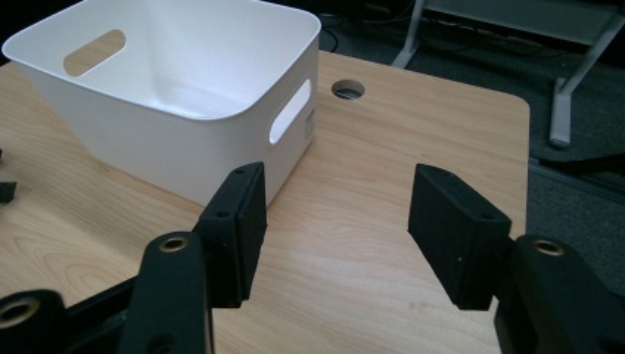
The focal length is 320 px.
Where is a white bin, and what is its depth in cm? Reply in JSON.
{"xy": [192, 106], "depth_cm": 44.8}
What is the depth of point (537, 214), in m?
1.077
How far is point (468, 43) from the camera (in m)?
1.739
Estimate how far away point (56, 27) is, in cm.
31.9
